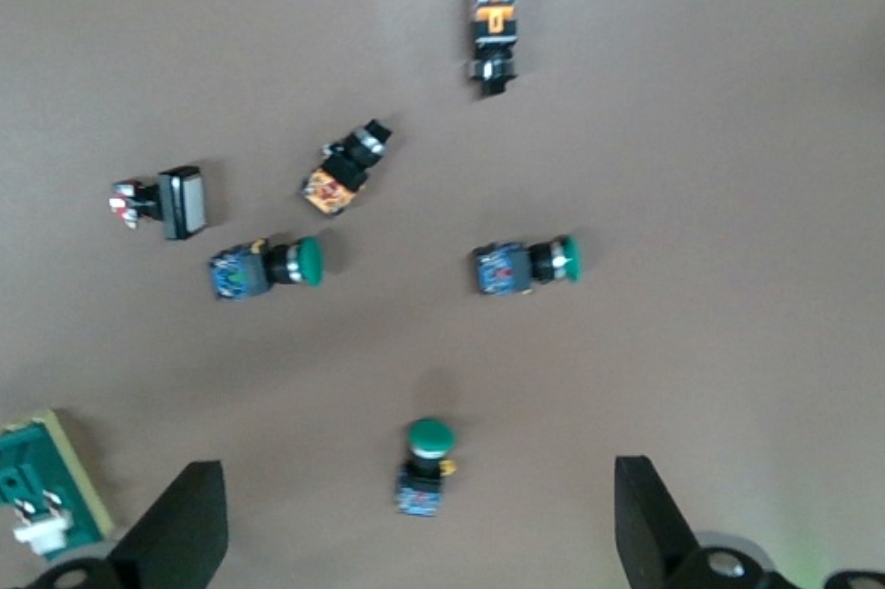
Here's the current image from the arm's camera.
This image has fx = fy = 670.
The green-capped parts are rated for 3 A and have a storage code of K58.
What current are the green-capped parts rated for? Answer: They are rated for 3 A.
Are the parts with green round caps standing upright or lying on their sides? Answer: They are lying on their sides.
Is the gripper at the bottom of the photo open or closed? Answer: The gripper is open, with its two black jaws wide apart.
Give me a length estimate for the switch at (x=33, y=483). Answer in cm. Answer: about 10.9 centimetres
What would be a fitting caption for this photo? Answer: Small switch-like parts lie scattered on a plain grey-brown surface in front of a robot gripper.
